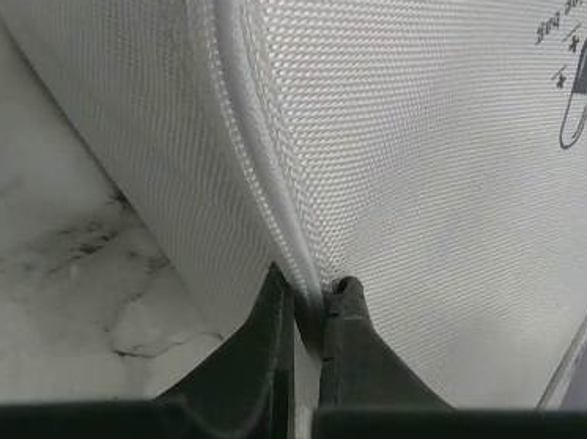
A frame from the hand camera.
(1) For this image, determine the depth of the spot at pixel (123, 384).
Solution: Approximately 227 millimeters.
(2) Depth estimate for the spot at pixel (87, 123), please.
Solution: About 166 millimeters.
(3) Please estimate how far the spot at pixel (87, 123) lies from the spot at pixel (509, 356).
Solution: Around 151 millimeters.
